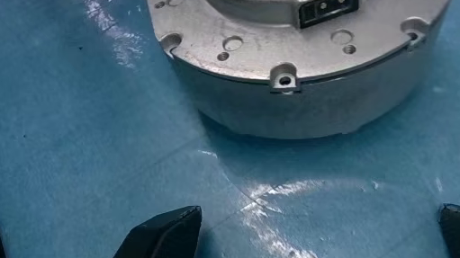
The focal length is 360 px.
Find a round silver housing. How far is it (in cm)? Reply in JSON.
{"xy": [287, 48], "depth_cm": 9.2}
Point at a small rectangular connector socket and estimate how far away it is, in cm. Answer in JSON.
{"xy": [325, 8], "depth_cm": 9.2}
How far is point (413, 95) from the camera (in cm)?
12.4
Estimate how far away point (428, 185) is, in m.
0.109
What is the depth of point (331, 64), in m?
0.088
